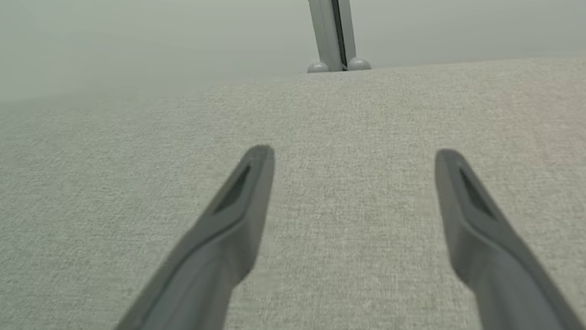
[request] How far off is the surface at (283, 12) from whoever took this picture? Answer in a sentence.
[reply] That's 66.7 cm.
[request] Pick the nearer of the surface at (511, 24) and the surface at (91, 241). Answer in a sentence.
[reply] The nearer one is the surface at (91, 241).
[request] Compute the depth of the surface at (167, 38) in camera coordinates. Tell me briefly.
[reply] Close to 74.0 cm.
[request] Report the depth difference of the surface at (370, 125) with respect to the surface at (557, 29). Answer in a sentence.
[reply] My estimate is -27.0 cm.
